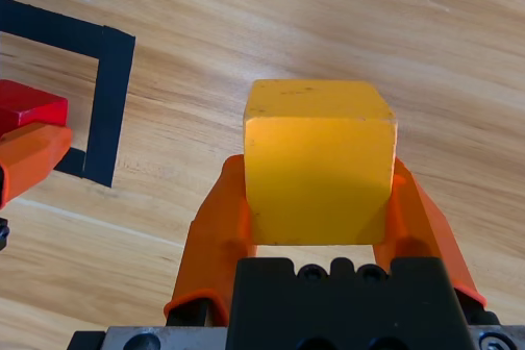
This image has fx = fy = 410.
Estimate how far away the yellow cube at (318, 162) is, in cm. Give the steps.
Physical size ≈ 4.1 cm
Edge pixels: (245, 162), (393, 162)
Size in pixels = 393 - 245 = 148 px
Depth = focal length × physical size / size in pixels = 410 × 4.1 / 148 = 11.4 cm
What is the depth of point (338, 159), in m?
0.11
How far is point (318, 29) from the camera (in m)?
0.23
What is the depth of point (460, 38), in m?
0.23
